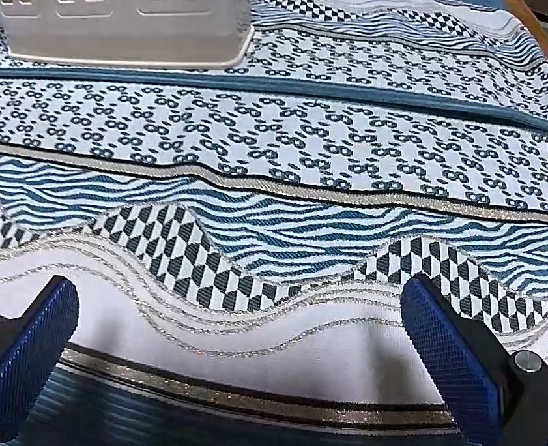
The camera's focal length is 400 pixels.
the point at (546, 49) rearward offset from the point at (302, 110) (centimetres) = 6.5
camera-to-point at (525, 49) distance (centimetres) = 25.3
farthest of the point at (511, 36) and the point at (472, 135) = point at (511, 36)
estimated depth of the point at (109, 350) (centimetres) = 14.6
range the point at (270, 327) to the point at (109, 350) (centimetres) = 6.5
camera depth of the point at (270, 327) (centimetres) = 15.5
